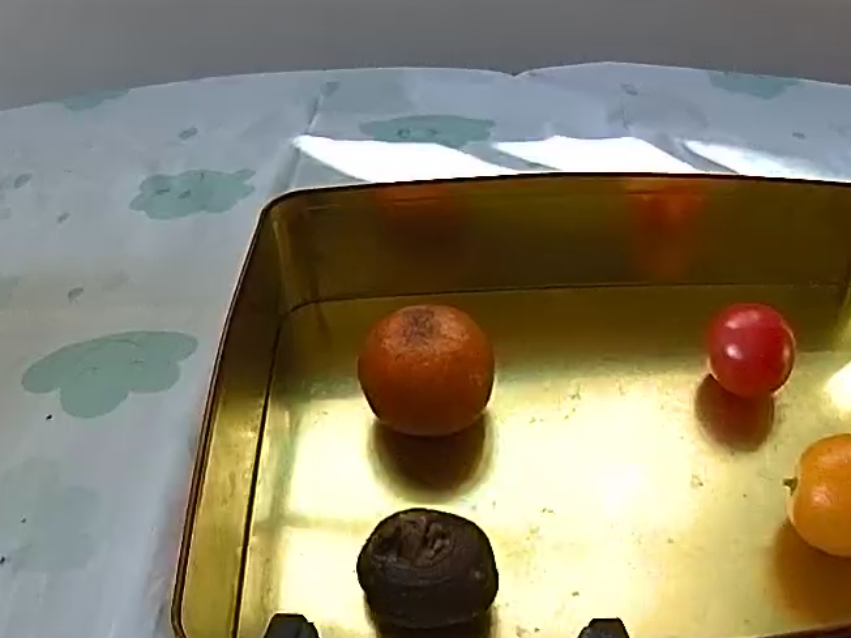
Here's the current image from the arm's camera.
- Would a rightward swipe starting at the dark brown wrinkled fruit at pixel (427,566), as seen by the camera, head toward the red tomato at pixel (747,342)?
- yes
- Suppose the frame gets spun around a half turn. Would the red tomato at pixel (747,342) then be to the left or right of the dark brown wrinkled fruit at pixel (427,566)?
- left
